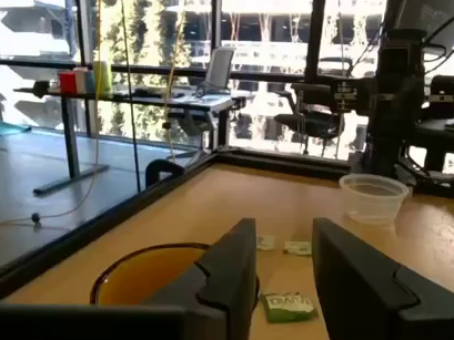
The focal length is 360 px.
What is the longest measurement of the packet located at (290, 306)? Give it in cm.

Roughly 5.0 cm at its longest.

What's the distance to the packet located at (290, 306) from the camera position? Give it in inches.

That's 14.4 in.

